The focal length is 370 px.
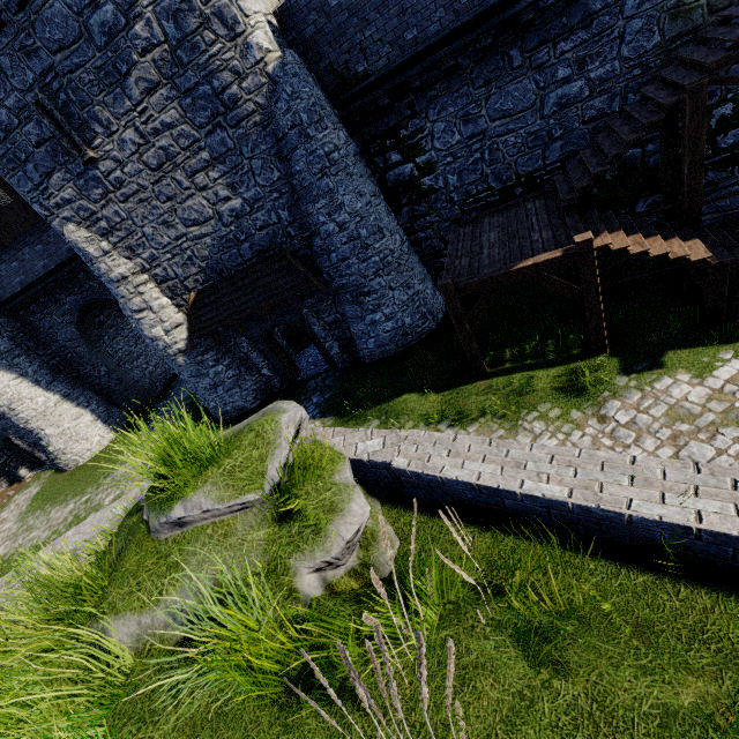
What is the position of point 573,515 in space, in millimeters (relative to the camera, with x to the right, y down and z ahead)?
(1640, 1175, 2973)

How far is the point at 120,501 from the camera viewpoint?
19.6 ft

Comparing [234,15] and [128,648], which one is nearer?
[128,648]

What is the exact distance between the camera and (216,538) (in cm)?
359

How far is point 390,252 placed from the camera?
11961mm

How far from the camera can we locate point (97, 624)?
11.7 ft

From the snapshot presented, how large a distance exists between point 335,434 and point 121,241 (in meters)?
12.7

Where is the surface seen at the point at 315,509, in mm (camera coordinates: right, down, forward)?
(-530, 1385, 3646)

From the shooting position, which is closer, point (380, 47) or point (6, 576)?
point (6, 576)

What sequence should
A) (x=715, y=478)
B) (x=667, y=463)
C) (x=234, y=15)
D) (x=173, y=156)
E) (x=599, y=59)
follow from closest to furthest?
1. (x=715, y=478)
2. (x=667, y=463)
3. (x=234, y=15)
4. (x=599, y=59)
5. (x=173, y=156)

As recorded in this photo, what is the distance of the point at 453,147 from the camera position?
38.1 feet

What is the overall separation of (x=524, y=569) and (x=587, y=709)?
1.06 metres

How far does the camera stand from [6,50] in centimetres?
972

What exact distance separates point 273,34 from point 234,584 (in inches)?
485

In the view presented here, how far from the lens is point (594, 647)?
2.27 metres

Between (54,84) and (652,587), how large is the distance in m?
16.0

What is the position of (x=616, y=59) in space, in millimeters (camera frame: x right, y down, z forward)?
(6317, -7945, 9469)

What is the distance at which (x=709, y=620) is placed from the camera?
2.36 m

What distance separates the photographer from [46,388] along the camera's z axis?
1959 centimetres

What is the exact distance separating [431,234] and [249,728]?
1374cm

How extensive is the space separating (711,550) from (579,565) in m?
0.85

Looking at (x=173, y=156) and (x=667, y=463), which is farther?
(x=173, y=156)

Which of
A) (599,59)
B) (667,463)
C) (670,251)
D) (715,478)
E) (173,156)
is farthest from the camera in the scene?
(173,156)
